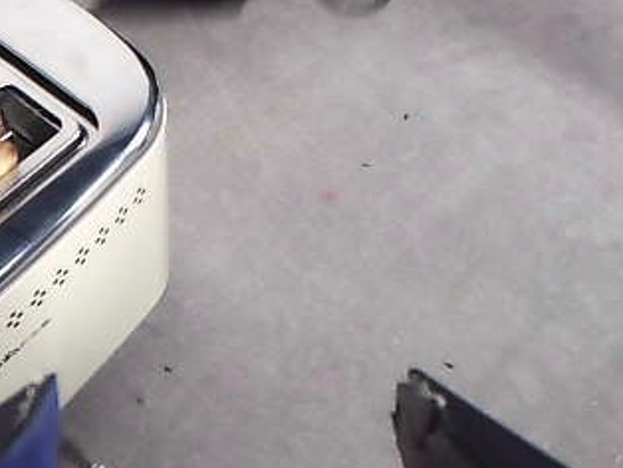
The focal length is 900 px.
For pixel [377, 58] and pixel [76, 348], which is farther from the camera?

pixel [377, 58]

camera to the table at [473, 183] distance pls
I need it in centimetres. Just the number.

61.8

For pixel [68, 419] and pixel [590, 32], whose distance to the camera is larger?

pixel [590, 32]

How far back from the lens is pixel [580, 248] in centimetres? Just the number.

59.9

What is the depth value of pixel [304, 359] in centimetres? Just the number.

53.7

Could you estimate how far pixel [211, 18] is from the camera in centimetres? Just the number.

67.3

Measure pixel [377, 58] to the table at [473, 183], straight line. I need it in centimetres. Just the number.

12.4

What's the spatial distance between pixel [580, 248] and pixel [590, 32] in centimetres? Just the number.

19.6

